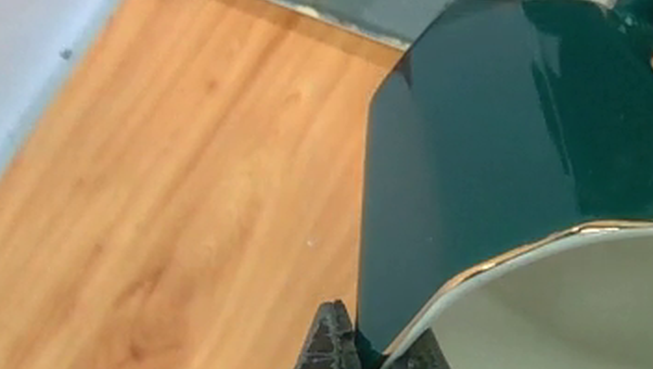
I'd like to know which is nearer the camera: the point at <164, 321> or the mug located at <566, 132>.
mug located at <566, 132>

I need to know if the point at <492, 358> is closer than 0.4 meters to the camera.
Yes

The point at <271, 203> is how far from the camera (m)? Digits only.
0.386

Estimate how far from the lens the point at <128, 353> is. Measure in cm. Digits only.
38.8

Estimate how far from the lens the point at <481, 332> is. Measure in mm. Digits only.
161

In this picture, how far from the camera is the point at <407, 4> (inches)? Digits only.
15.4

